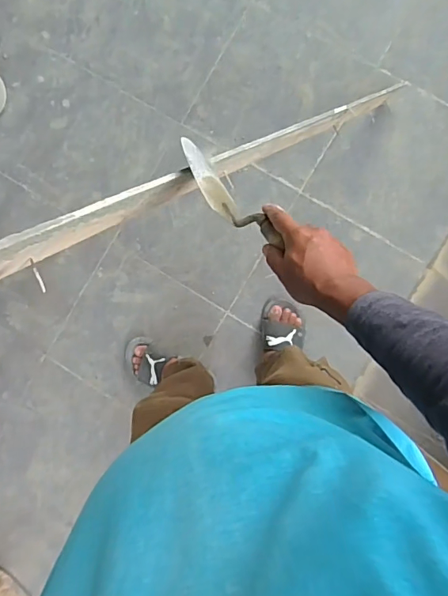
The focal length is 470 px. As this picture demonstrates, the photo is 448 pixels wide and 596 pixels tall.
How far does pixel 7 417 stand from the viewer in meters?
1.463

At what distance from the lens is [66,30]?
1360 millimetres

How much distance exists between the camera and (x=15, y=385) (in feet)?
4.772

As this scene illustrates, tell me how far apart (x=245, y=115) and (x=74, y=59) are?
560 mm

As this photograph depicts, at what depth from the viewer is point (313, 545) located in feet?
0.781

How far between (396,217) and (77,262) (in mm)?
938

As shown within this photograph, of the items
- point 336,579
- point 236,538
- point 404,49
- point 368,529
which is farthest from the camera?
point 404,49

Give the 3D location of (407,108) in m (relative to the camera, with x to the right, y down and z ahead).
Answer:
(0.504, -0.527, 1.264)

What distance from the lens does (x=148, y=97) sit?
4.435 ft

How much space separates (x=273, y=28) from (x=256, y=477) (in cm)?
133.7

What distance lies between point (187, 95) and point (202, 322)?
0.676 metres

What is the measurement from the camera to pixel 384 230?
52.17 inches

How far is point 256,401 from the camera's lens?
0.434 m

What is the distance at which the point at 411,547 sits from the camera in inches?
8.79

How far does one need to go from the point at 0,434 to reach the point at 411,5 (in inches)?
68.65

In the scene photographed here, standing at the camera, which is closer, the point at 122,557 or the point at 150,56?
the point at 122,557

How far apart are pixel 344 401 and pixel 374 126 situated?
3.360 feet

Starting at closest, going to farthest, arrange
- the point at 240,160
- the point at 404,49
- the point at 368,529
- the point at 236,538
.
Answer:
the point at 368,529
the point at 236,538
the point at 240,160
the point at 404,49

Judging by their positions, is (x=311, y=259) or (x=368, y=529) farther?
(x=311, y=259)

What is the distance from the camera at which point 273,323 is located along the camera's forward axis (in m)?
1.324

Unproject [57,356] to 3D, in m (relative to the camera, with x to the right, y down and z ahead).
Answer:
(-0.510, 0.171, 1.433)

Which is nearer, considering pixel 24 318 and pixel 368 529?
pixel 368 529

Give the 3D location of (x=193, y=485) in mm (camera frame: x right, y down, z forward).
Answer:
(-20, 118, 307)
